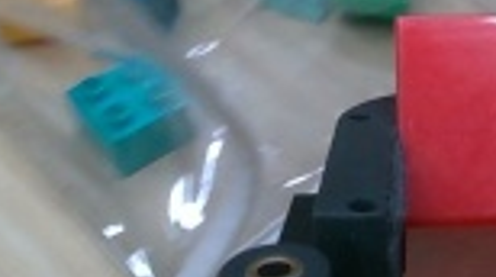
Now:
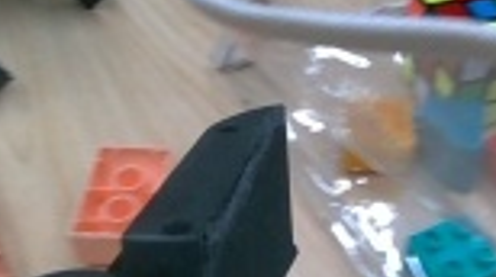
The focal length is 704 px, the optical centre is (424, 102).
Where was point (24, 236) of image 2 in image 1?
out of view
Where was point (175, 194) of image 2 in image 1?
on the gripper
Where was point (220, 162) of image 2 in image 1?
on the gripper
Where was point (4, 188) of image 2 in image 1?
out of view
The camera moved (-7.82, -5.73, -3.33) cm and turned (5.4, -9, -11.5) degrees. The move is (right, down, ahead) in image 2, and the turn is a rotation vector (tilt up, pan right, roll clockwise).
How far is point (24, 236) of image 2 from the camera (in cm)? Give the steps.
Match in image 1: out of view, so can't triangulate
Estimated depth ≈ 29.0 cm
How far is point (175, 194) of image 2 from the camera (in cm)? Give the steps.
Match in image 1: it moves with the camera, so can't triangulate
Estimated depth ≈ 7.4 cm
